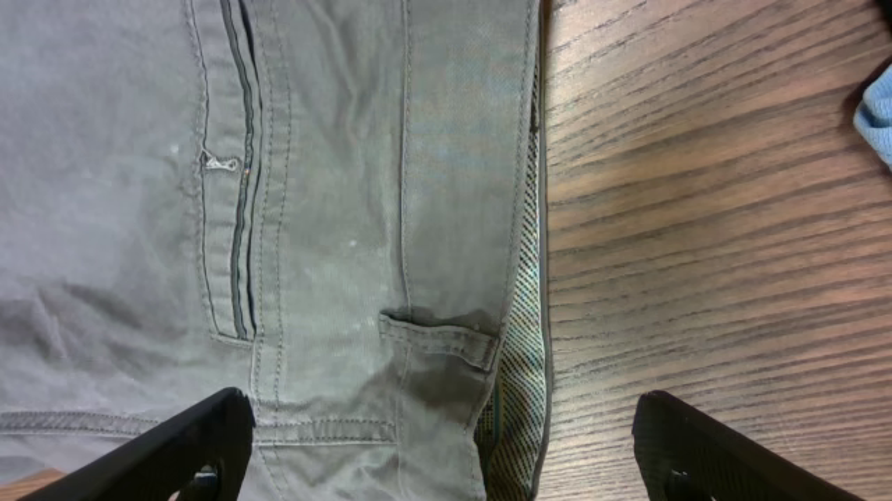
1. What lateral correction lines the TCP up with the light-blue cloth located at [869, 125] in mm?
right: 115
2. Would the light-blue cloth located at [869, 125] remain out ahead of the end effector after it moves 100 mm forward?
No
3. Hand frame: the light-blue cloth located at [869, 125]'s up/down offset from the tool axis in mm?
up: 51
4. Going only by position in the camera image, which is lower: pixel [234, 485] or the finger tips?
Pixel [234, 485]
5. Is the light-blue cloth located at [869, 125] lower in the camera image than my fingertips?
No
